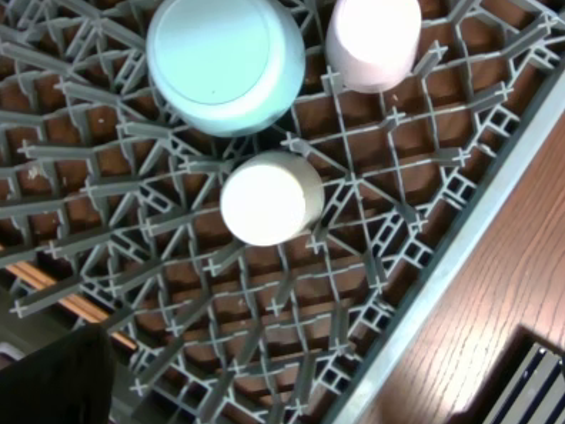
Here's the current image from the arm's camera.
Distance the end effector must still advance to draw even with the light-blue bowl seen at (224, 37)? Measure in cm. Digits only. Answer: 26.1
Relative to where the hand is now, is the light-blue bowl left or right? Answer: left
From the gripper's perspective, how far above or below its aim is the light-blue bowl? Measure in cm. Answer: 3.5 up
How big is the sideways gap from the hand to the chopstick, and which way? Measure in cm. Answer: 26.7 to the left
